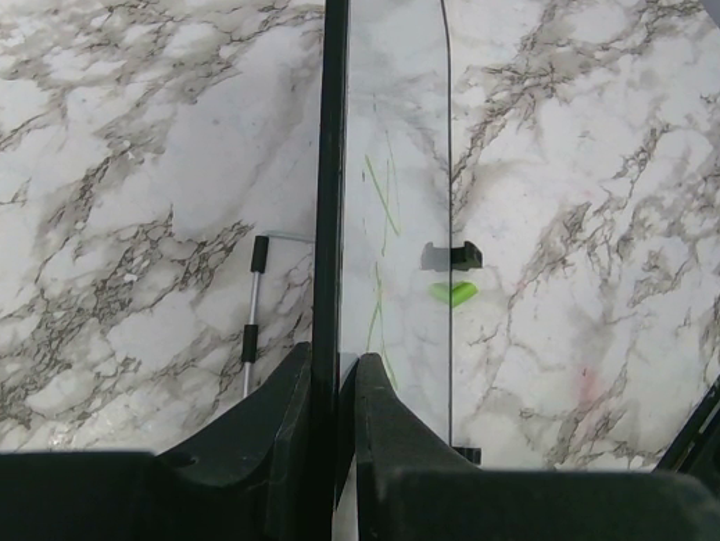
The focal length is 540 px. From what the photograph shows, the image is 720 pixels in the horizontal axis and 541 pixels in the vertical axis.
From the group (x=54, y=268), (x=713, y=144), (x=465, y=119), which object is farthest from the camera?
(x=713, y=144)

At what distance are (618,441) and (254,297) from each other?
13.03 inches

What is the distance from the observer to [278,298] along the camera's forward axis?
39.1 centimetres

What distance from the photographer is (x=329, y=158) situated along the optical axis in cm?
12.4

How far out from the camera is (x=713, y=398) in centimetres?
50.1

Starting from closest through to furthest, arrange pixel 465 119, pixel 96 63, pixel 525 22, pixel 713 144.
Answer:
pixel 96 63, pixel 465 119, pixel 525 22, pixel 713 144

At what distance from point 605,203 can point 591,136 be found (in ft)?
0.21

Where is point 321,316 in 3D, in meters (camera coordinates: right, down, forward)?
(-0.009, 0.010, 0.119)

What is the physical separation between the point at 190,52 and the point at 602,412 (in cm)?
44.1

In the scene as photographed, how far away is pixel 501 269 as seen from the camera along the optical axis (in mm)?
456

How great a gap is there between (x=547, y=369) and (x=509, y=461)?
83 mm

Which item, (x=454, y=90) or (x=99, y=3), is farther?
(x=454, y=90)

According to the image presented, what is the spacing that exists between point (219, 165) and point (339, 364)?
31.0 cm

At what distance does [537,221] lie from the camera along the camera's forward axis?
479mm

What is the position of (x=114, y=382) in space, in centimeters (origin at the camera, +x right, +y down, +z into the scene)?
(-15.9, 7.2, 34.5)

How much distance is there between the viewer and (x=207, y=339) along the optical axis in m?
0.37

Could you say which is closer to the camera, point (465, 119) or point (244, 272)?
point (244, 272)

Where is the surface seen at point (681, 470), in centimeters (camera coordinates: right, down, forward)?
(28.6, 17.8, 47.2)

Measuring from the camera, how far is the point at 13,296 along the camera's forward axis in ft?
1.11

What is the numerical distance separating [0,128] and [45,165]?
0.04 metres

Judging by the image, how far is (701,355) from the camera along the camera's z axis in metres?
0.51

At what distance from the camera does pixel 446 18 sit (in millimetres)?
489

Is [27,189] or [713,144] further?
[713,144]
